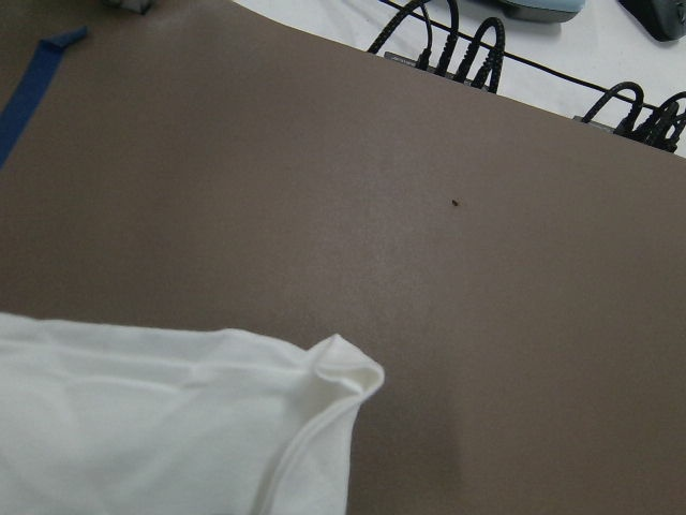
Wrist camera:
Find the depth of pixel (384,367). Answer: Depth: 0.188 m.
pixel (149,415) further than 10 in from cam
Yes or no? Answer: no
